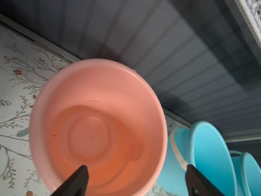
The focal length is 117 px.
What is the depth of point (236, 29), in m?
0.247
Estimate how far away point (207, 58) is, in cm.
31.5
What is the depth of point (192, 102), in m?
0.491
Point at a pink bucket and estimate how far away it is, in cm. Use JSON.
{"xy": [95, 87], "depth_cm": 25.8}
